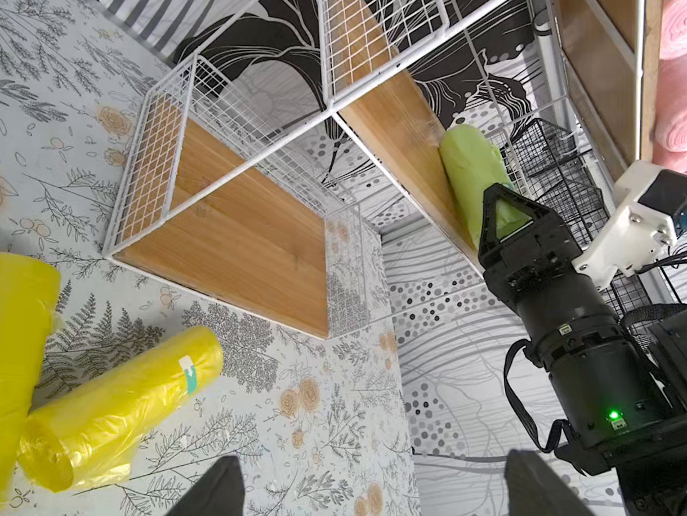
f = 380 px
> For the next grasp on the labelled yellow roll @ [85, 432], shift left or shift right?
Left.
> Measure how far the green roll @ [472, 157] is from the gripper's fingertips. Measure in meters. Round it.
Approximately 0.35 m.
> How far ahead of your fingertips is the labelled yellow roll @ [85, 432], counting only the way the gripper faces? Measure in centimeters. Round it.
Approximately 10 cm.
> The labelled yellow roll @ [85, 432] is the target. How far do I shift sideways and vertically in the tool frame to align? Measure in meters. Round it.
0.17 m left and 0.11 m down.
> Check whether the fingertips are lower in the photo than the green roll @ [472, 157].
Yes.
